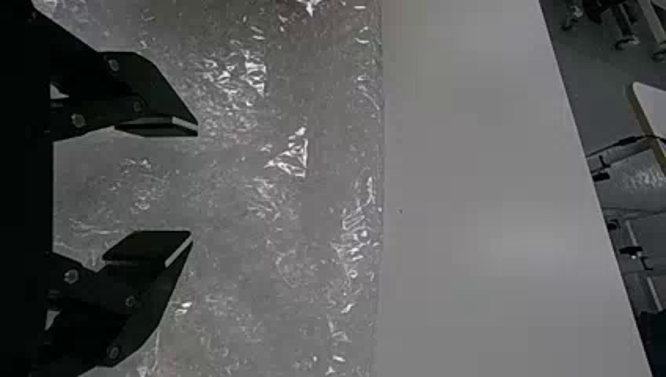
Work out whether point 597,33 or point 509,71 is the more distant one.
Point 597,33

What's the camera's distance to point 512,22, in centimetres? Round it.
39 cm

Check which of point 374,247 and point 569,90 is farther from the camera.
Point 569,90

